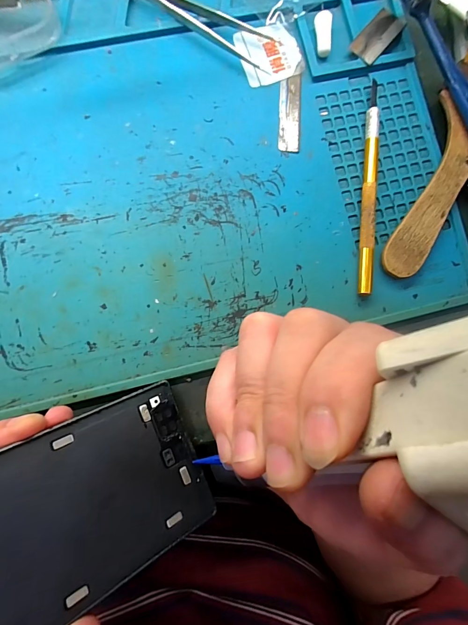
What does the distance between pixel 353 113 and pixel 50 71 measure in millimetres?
187

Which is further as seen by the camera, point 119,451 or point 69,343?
point 69,343

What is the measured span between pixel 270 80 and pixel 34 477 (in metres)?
0.252

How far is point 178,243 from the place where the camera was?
7.49 inches

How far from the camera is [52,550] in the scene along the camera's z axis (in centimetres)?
13.5

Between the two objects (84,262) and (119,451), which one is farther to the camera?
(84,262)

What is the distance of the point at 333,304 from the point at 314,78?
5.63 inches

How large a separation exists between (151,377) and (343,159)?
17.8cm

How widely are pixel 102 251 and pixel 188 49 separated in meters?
0.137

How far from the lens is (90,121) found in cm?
19.2

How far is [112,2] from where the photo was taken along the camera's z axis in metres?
0.195

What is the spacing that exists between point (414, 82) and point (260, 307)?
178mm

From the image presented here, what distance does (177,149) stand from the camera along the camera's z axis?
0.194 metres

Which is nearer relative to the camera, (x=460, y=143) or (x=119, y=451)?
(x=119, y=451)

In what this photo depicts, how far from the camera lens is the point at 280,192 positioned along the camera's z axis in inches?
7.74

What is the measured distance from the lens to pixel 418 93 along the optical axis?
20.6cm

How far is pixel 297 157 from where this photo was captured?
199mm

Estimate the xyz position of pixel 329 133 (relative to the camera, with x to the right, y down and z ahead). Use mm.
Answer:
(60, -113, 201)

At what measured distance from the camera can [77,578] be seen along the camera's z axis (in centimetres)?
13.6

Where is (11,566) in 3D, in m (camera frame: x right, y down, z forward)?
(-0.089, 0.102, 0.128)

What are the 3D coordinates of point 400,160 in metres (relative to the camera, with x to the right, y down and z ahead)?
(0.106, -0.096, 0.202)
